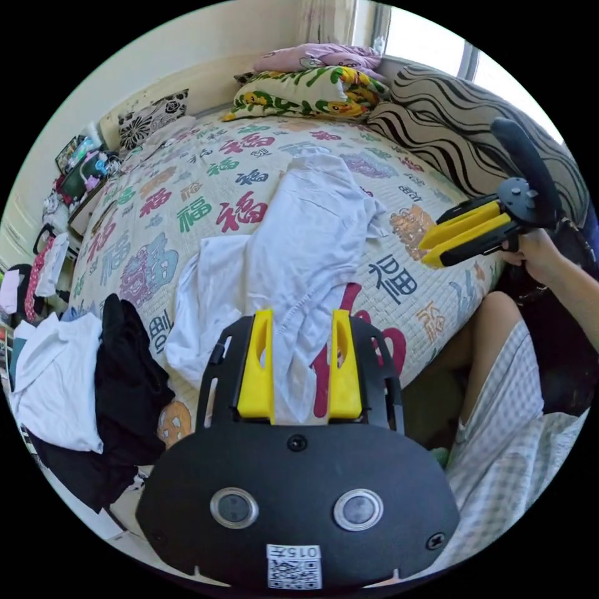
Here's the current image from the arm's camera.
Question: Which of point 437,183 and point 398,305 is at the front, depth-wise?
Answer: That would be point 398,305.

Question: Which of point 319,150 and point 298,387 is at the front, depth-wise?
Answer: That would be point 298,387.

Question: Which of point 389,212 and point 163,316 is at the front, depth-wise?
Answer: That would be point 163,316.

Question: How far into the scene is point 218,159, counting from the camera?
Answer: The depth is 419 mm.

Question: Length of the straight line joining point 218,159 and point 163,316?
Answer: My estimate is 534 mm.

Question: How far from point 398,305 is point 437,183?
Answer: I'd say 584 mm.

